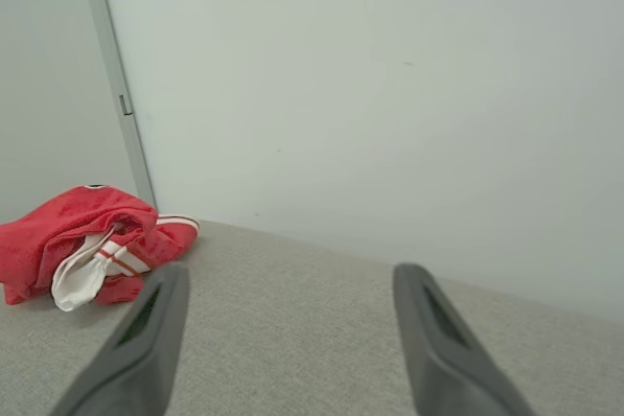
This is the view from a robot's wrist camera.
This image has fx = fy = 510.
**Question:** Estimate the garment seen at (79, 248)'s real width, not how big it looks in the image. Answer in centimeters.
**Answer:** 14.6 centimeters.

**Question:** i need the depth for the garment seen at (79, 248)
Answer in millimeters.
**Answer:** 414 millimeters.

